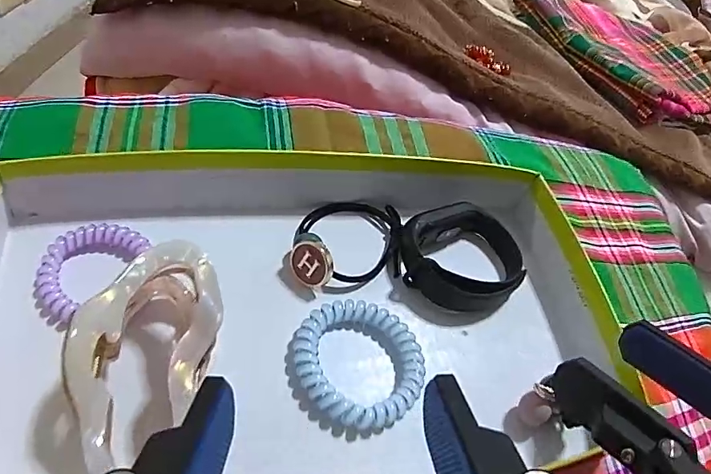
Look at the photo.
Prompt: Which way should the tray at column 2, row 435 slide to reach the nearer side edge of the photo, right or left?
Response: Left.

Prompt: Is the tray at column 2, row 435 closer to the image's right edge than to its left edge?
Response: No.

